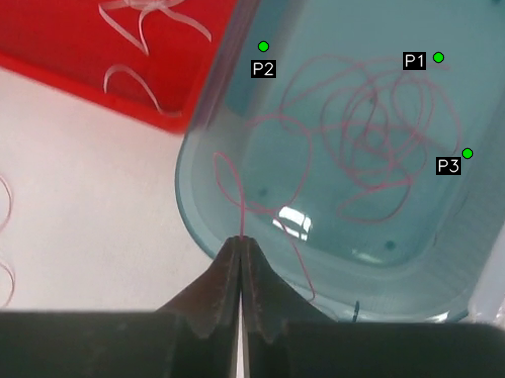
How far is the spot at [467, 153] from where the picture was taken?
About 35.7cm
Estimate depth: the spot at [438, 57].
About 37.0cm
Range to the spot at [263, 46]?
About 37.2cm
